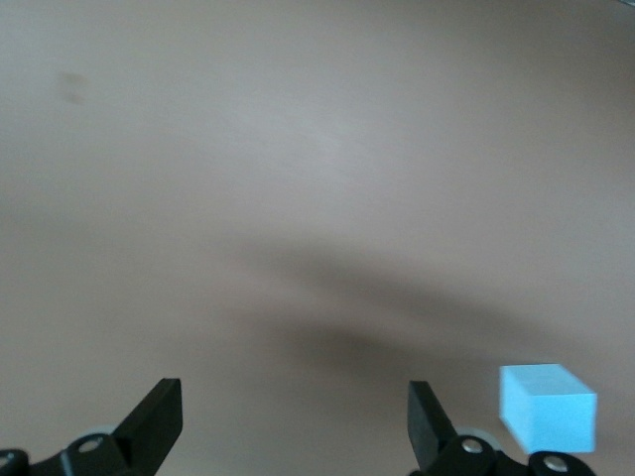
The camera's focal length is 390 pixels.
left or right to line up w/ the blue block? right
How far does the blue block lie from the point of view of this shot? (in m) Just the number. 0.340
